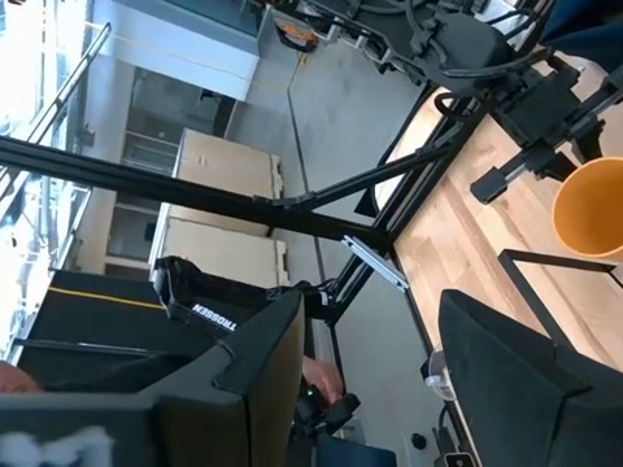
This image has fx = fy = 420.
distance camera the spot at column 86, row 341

2.307 m

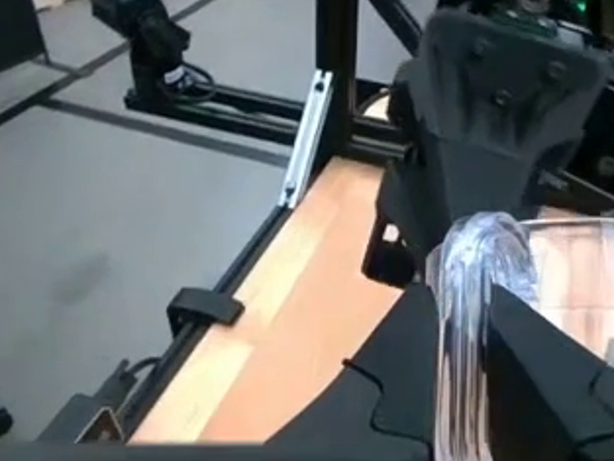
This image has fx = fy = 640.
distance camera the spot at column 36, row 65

2.792 m

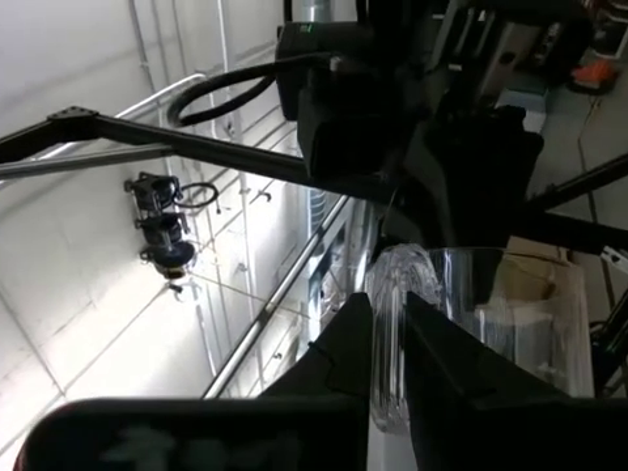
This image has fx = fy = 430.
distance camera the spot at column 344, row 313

0.090 m

